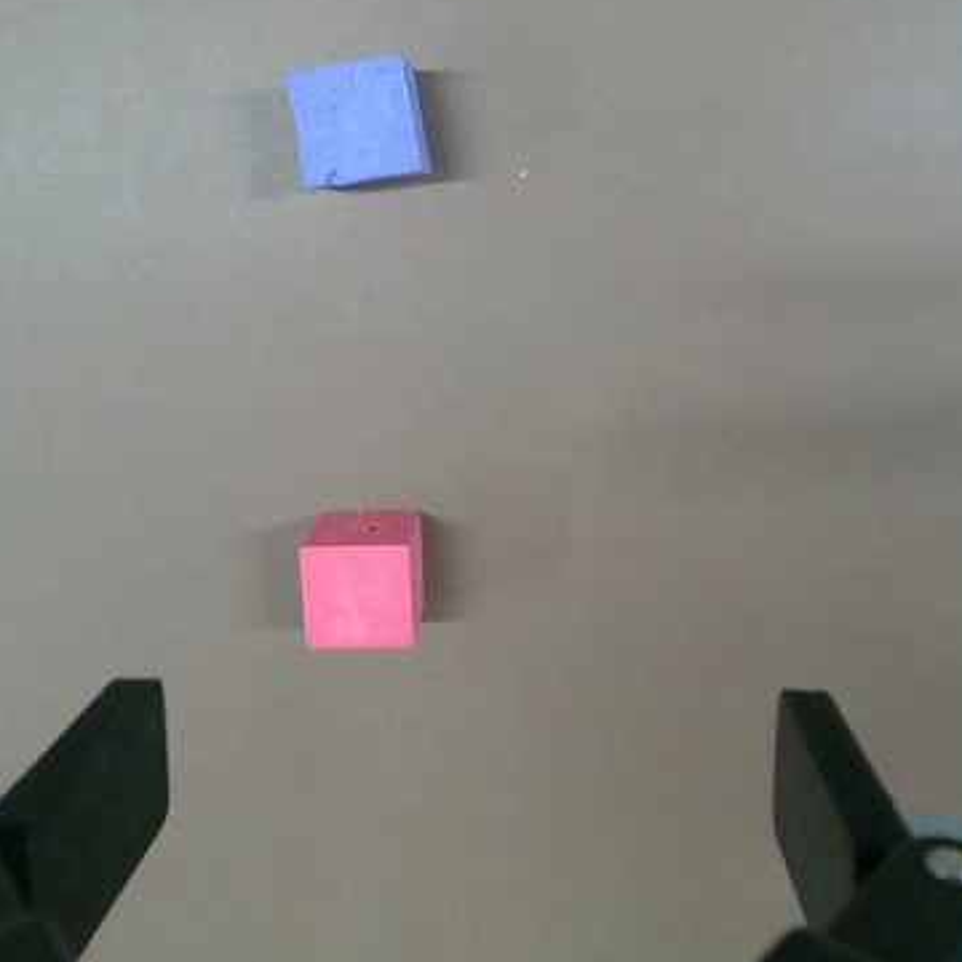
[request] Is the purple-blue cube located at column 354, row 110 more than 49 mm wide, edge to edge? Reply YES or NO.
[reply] YES.
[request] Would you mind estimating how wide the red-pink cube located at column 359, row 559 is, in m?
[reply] 0.064
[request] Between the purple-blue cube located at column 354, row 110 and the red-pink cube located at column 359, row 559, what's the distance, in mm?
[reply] 238
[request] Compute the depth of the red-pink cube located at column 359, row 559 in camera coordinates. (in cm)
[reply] 56.3
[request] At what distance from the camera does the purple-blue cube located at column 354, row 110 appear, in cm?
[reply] 52.1
